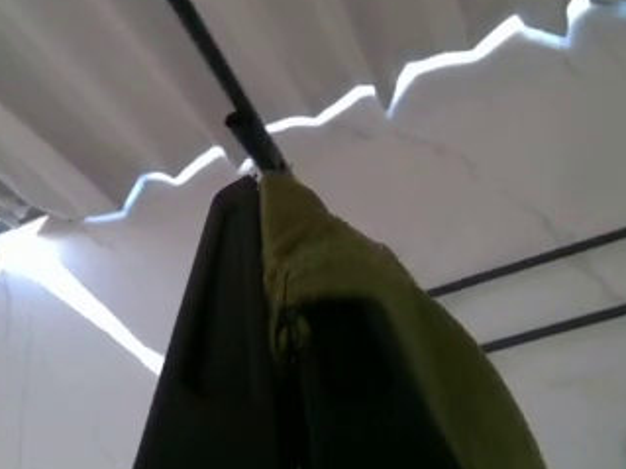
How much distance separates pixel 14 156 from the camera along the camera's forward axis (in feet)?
5.036

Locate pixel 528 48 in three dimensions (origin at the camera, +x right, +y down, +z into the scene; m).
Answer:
(0.498, -0.439, 1.579)

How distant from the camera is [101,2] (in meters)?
1.280

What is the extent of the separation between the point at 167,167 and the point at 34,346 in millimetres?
606

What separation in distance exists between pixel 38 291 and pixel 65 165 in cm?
38.9

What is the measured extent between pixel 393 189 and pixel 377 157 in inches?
4.02

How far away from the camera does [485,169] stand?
1.466 m

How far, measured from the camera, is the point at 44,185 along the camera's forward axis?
1.661 metres

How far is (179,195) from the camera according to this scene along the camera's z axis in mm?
1715

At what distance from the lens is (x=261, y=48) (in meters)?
1.485

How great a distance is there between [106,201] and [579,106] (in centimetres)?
117.9

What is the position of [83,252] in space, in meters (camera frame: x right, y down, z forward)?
(-0.646, 0.051, 1.728)

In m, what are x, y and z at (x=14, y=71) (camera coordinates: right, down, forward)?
(-0.685, -0.377, 1.372)

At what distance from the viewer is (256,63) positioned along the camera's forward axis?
1521 millimetres

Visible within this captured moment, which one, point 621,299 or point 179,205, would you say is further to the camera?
point 179,205

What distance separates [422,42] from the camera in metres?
1.595

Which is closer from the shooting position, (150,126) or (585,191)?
(585,191)

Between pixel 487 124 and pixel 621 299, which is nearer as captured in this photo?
pixel 621 299

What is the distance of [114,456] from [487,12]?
4.380 ft

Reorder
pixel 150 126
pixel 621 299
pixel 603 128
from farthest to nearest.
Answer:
pixel 150 126 → pixel 603 128 → pixel 621 299

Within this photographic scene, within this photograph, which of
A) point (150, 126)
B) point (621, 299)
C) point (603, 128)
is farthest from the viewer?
point (150, 126)

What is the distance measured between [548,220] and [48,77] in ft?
3.724

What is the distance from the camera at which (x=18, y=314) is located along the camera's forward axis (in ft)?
5.557
